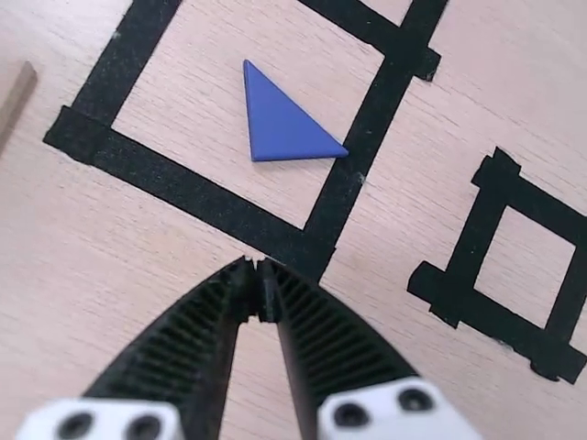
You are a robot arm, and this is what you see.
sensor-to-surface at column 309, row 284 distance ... 4.7 in
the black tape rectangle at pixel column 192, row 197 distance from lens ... 7.6 in
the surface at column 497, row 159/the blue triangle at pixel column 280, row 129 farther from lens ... the surface at column 497, row 159
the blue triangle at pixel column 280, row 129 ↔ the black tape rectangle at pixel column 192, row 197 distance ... 2.0 in
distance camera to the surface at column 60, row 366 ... 7.0 in
